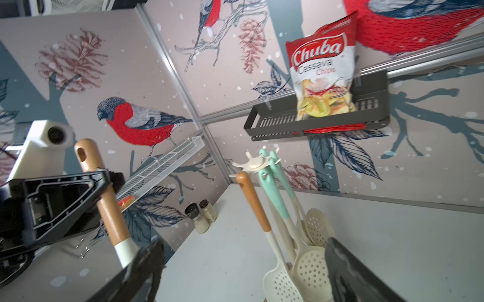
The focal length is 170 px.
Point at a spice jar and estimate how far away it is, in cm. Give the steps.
Location: (192, 211)
Edge pixels: (188, 205), (205, 231)
Apparent size = √((205 - 188)² + (231 - 205)²) = 31 px
Physical size ≈ 14.1 cm
Depth = focal length × physical size / apparent size = 170 × 14.1 / 31 = 77.3 cm
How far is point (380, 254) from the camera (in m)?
0.466
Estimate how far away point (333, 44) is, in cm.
41.1
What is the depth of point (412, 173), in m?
0.545
